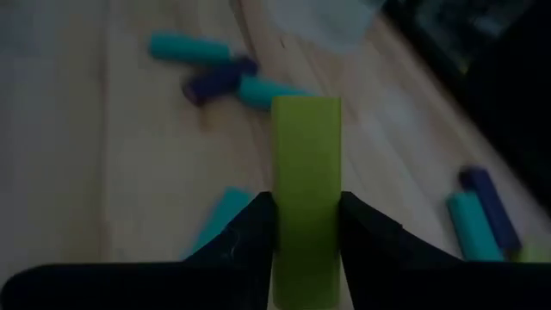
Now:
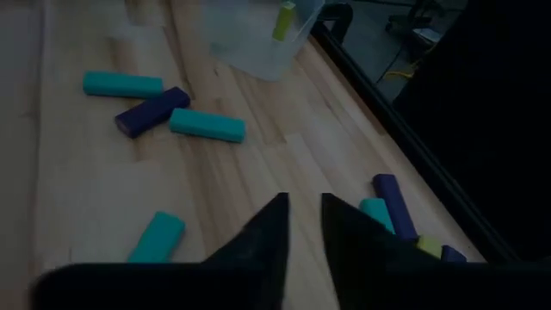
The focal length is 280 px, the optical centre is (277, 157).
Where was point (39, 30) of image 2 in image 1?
out of view
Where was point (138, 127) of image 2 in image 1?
[204, 95]
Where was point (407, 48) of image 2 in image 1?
[461, 39]
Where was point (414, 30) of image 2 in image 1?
[470, 19]
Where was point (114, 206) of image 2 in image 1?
[182, 177]
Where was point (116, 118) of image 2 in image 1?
[183, 85]
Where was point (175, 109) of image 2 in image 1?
[243, 80]
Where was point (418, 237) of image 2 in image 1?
[520, 243]
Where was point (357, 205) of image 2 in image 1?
[443, 199]
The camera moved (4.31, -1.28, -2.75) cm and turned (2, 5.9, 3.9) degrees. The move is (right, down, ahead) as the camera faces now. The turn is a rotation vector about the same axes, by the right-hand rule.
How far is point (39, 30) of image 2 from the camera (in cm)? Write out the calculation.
In image 1: out of view, so can't triangulate
Depth by eye ≈ 32.7 cm
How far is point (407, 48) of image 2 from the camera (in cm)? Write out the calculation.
In image 1: (461, 39)
Lens distortion: small
With the camera's turn undone = (461, 39) rotated by (-2, -5.9, -3.9) degrees = (413, 46)
Disparity in x = 413 - 407 = 6 px, too small to triangulate
Depth by eye ≈ 251.3 cm
